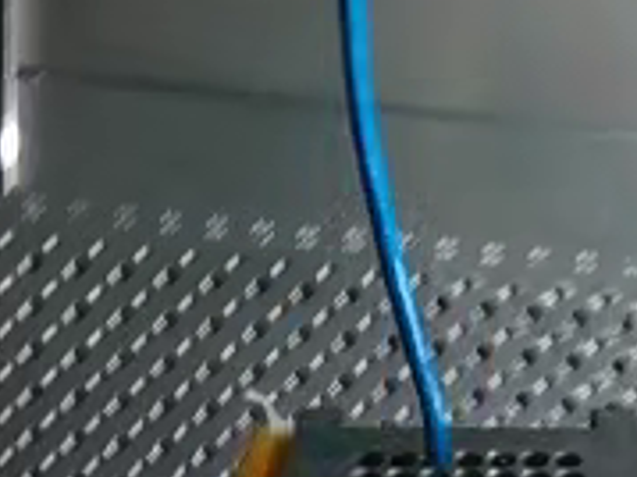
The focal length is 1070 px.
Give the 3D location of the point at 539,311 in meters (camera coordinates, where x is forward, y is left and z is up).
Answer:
(0.454, -0.095, -0.031)

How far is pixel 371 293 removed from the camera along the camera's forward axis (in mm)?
465

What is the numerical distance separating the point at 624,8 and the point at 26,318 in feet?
0.95

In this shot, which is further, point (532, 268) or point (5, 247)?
point (5, 247)

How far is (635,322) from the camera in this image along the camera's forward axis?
0.45 meters

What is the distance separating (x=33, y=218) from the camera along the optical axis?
0.49 metres

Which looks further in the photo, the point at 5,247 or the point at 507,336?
the point at 5,247

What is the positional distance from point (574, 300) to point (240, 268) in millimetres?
146

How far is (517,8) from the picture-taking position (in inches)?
16.98

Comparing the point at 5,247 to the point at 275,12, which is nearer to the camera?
the point at 275,12

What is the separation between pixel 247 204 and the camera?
18.41 inches

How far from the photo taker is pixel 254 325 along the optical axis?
0.48 m

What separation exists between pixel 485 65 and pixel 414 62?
0.03 meters

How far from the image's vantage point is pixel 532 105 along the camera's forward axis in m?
0.44

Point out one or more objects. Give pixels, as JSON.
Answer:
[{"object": "dark grey rectangular connector", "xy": [464, 475]}]

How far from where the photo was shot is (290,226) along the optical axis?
46.6cm

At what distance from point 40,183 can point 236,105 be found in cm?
9.3

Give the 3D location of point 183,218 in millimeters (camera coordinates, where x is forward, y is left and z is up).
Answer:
(474, 58, 8)
